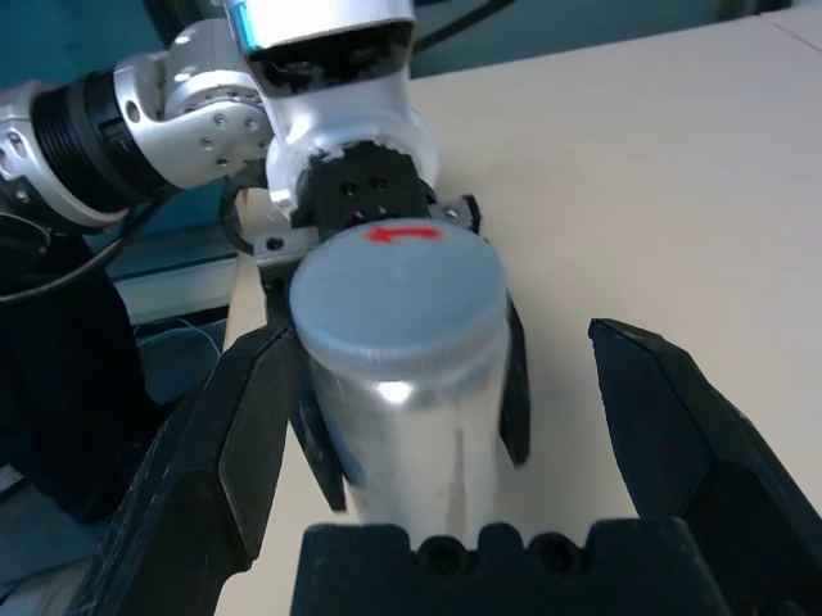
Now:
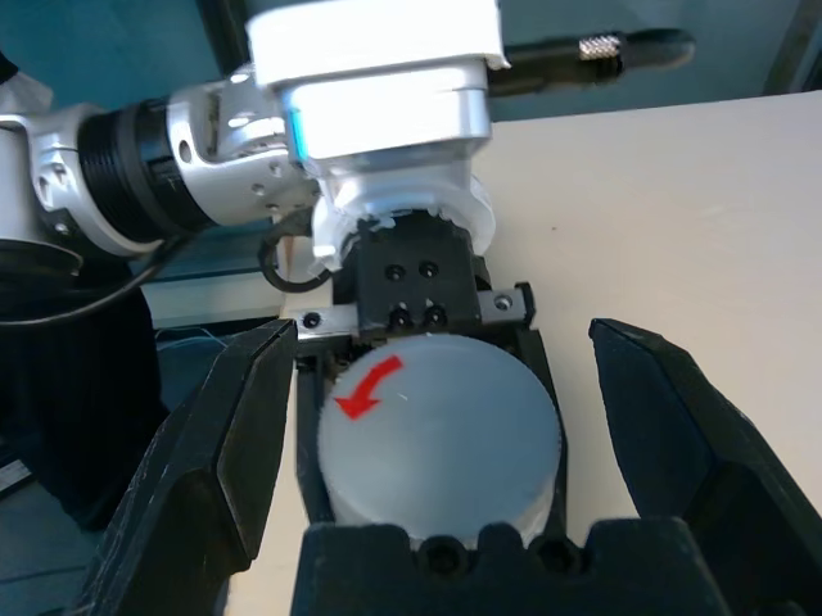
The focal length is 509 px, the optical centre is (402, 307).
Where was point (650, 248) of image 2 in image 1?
[599, 188]
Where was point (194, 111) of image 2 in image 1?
[140, 75]
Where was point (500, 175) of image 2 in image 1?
[454, 132]
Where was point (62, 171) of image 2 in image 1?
[17, 140]
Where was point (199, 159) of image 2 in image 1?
[147, 118]
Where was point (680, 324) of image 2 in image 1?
[628, 254]
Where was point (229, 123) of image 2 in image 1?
[173, 80]
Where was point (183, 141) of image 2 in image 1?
[129, 102]
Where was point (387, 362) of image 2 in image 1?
moved
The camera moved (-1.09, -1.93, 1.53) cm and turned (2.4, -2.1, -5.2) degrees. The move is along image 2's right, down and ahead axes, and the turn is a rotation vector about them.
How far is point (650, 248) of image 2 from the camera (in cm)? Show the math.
Match in image 1: (599, 188)
Lens distortion: small
Corrected for the turn = (599, 188) rotated by (-2.4, 2.1, 5.2) degrees = (628, 228)
Parallax in x = 628 − 650 = -22 px
Pixels from centre = 628 − 402 = 226 px
Depth = (focal length × move right − pixels from centre × move ahead) ÷ parallax = (509 × (-1.09) − 226 × 1.53) ÷ (-22) = (-554.81 − 345.78) ÷ (-22) = -900.59 ÷ (-22) = 40.9 cm
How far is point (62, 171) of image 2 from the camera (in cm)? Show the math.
Match in image 1: (17, 140)
Lens distortion: small
Corrected for the turn = (17, 140) rotated by (-2.4, 2.1, 5.2) degrees = (65, 135)
Parallax in y = 135 − 171 = -36 px
Pixels from centre = 135 − 307 = -172 px
Depth = (focal length × move down − pixels from centre × move ahead) ÷ parallax = (509 × (-1.93) − (-172) × 1.53) ÷ (-36) = (-982.37 − (-263.16)) ÷ (-36) = -719.21 ÷ (-36) = 20.0 cm
